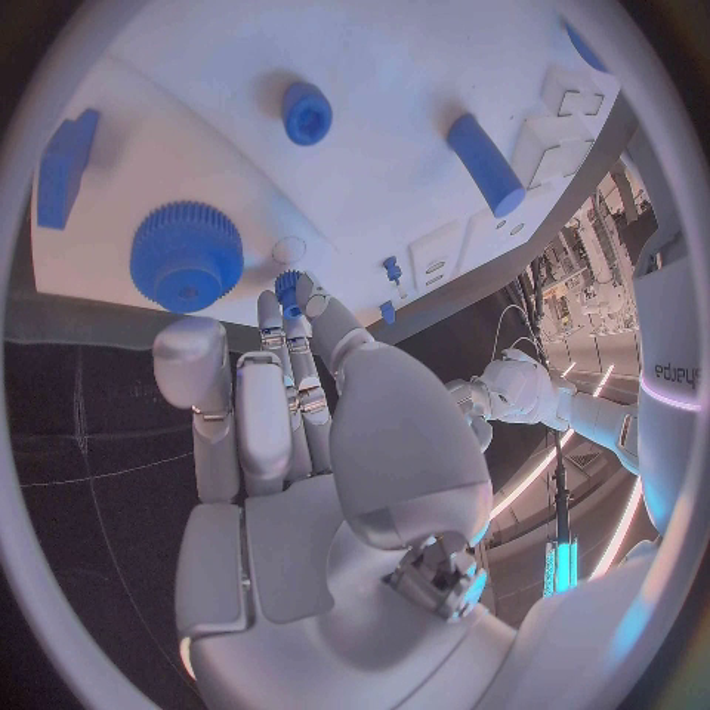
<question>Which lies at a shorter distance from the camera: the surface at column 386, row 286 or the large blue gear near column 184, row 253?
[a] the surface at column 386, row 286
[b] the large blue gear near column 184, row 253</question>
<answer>b</answer>
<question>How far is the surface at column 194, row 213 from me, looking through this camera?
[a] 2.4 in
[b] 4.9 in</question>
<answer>a</answer>
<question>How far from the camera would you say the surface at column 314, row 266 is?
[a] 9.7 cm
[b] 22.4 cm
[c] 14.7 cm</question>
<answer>c</answer>
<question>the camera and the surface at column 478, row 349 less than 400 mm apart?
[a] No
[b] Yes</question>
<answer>a</answer>
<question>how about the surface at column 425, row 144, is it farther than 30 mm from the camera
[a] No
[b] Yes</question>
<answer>b</answer>
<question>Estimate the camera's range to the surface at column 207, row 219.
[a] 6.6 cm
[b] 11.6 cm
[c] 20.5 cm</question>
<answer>a</answer>
